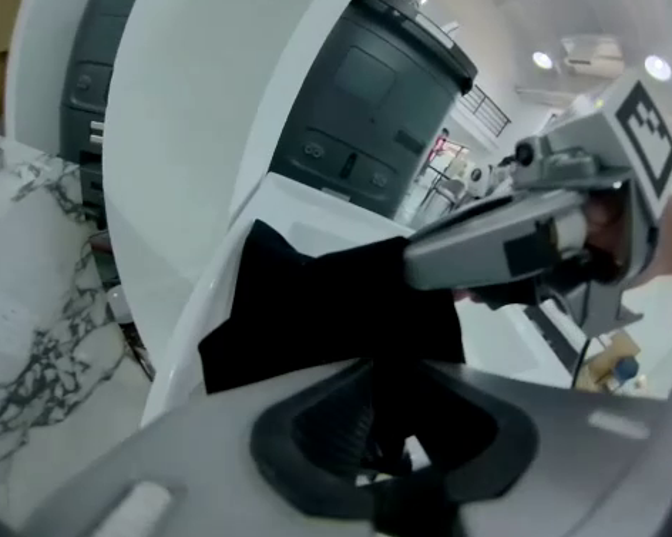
distance from camera to the spot at (276, 168), in mm? -> The depth of the spot at (276, 168) is 615 millimetres.
How far is the spot at (356, 107) located from the spot at (353, 228), in mm? -> In the real scene, the spot at (356, 107) and the spot at (353, 228) are separated by 381 millimetres, point to point.
At what distance from the camera does the spot at (397, 131) appear, in mm? -> As far as I can tell, the spot at (397, 131) is 575 millimetres from the camera.
Please tell me the depth of the spot at (356, 107) as seen from the camera. Give it in mm. -> The z-distance from the camera to the spot at (356, 107) is 521 millimetres.
